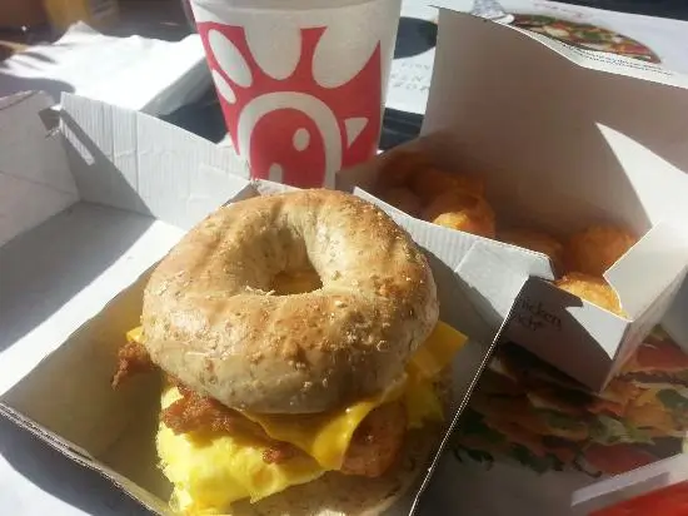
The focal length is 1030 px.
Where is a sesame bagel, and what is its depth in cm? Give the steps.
Pixel: (294, 330)
Edge pixels: (141, 322), (434, 287)
Apparent size = √((434 − 141)² + (322 − 287)²) = 295 px
Actual size ≈ 10.7 cm
Depth = focal length × actual size / apparent size = 1030 × 10.7 / 295 = 37.4 cm
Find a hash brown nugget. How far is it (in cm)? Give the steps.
Pixel: (462, 213)
Edge pixels: (428, 206), (493, 221)
Apparent size = √((493 − 428)² + (221 − 206)²) = 67 px
Actual size ≈ 3.0 cm
Depth = focal length × actual size / apparent size = 1030 × 3.0 / 67 = 46.1 cm
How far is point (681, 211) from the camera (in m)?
0.449
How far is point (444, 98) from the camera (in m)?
0.517
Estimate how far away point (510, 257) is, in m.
0.402
